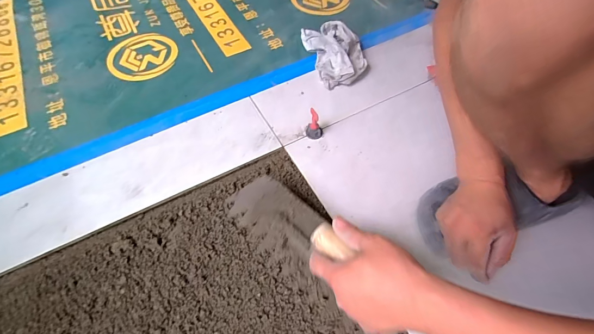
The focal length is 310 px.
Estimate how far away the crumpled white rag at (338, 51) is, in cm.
69.5
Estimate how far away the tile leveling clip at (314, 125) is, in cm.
57.7
